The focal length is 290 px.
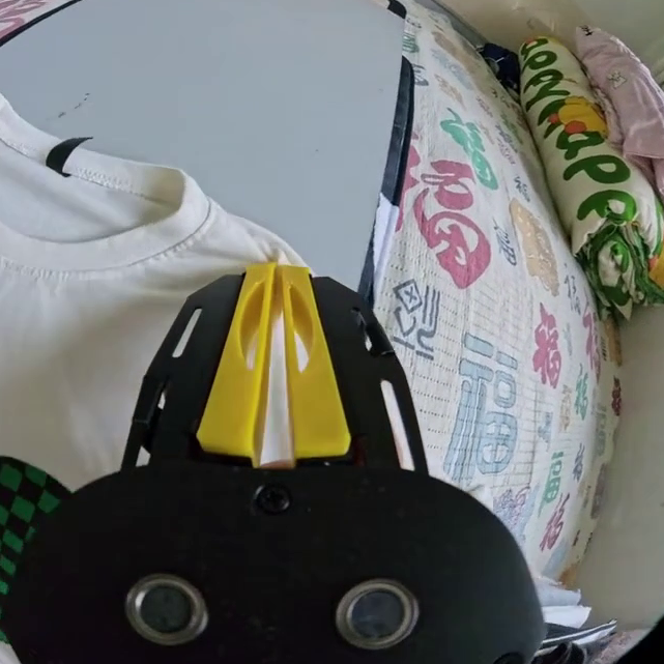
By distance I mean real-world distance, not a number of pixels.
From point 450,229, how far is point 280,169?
321mm

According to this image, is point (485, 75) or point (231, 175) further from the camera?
point (485, 75)

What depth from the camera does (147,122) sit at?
0.719 ft

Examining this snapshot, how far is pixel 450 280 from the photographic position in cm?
44.7

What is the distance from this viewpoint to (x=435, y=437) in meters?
0.379

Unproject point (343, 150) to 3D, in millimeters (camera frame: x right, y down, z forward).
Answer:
(24, -244, 354)

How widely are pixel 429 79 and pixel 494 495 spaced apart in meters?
0.999

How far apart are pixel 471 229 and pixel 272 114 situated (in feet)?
1.357

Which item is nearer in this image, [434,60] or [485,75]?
[434,60]

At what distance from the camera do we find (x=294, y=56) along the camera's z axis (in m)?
0.356

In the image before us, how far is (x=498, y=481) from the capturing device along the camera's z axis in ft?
1.448

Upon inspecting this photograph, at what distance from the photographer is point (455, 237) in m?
0.478

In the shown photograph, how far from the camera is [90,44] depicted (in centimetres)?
17.8

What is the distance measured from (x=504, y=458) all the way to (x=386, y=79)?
0.767 meters

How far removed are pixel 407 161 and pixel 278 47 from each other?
12.07 inches

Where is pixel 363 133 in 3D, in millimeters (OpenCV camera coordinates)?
(59, -298, 386)

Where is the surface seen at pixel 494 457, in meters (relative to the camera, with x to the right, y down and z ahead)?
(0.272, 0.213, 0.441)

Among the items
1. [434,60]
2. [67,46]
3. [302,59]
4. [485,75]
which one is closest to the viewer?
[67,46]

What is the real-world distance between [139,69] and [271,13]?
1.239ft

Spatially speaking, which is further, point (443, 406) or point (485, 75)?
point (485, 75)

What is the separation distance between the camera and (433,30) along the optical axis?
2.901ft

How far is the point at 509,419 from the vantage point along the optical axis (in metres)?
0.480

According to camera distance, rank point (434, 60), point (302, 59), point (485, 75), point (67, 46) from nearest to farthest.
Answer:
point (67, 46), point (302, 59), point (434, 60), point (485, 75)
